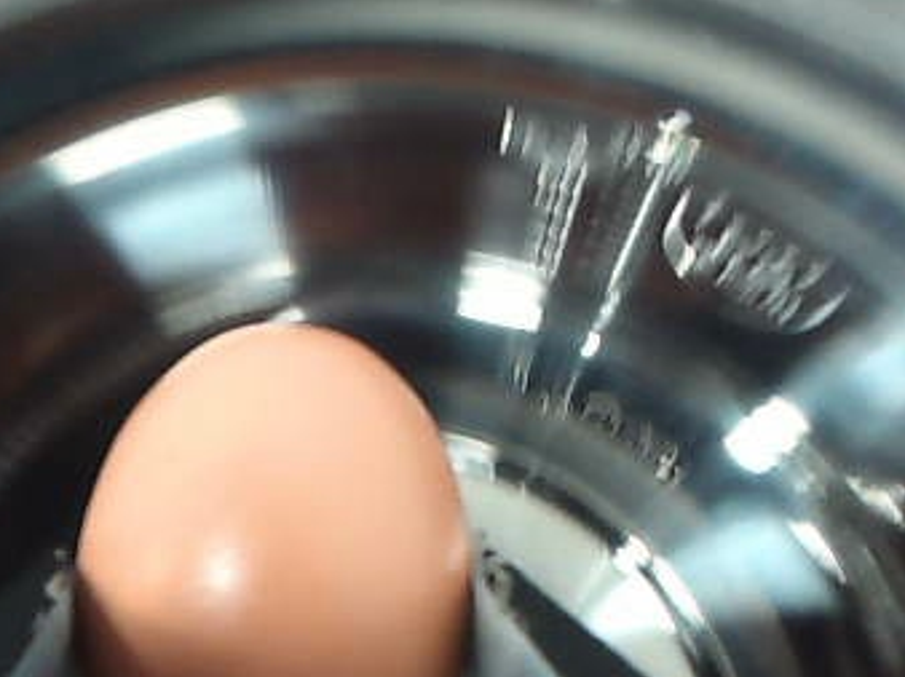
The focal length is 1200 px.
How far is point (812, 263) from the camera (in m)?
0.165
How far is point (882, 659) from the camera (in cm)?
20.1
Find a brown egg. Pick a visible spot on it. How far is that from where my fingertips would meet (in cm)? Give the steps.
Where the fingertips would meet: pixel (288, 584), depth ≈ 13.4 cm
Brown egg: pixel (277, 541), depth ≈ 11.1 cm
Forward = object depth − fingertip depth = 11.1 − 13.4 = -2.3 cm
Right of the fingertips ≈ -0.1 cm
Down from the fingertips ≈ -0.8 cm
Straight-line distance = √(forward² + right² + down²) = √((-2.3)² + (-0.1)² + (-0.8)²) = 2.4 cm
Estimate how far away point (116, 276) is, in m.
0.207
